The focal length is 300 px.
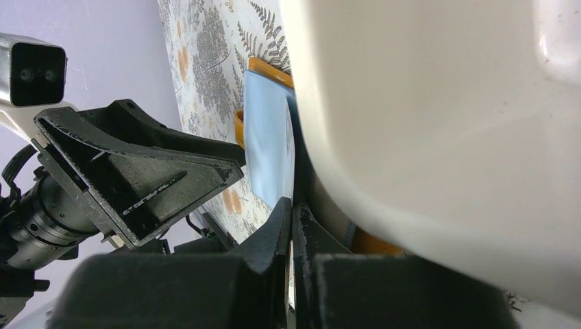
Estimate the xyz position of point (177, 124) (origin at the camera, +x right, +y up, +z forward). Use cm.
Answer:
(-25.9, 9.7, 66.2)

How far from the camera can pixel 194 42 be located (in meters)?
0.344

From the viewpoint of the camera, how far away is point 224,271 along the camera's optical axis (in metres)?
0.032

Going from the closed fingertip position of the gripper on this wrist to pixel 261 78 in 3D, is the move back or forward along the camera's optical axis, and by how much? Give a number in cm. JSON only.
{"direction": "forward", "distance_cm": 2.7}

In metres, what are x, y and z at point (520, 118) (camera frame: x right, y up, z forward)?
(0.058, 0.013, 0.075)

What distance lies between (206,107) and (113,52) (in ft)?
1.220

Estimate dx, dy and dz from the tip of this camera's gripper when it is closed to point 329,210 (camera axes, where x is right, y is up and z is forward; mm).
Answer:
(20, -4, 7)

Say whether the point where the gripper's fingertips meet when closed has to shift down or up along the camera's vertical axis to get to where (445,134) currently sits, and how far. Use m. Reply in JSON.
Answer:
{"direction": "up", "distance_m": 0.029}

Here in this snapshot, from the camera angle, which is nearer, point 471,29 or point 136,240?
point 471,29

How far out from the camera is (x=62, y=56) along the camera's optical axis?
0.214 m

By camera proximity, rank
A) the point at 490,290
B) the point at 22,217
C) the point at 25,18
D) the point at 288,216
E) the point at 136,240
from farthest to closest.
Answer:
the point at 25,18
the point at 22,217
the point at 136,240
the point at 288,216
the point at 490,290

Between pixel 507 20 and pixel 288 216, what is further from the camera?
pixel 288 216

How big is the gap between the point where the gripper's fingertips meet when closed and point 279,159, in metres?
0.039

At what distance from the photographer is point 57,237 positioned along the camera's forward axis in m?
0.222

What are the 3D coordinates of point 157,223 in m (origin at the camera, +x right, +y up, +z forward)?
(-0.093, -0.038, 0.203)

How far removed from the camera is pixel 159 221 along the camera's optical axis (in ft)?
0.669

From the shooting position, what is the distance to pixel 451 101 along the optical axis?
0.090 m

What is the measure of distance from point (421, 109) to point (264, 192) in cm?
13.3

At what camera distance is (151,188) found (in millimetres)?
197

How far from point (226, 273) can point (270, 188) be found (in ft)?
0.551

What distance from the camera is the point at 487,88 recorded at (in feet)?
0.263

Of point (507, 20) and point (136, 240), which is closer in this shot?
point (507, 20)

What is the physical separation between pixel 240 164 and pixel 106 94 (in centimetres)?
50.3

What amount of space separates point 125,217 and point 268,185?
9.5cm

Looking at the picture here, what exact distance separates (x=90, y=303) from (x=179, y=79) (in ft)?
1.667

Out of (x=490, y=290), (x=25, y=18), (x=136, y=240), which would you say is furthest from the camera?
(x=25, y=18)

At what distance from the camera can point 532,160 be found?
72 millimetres
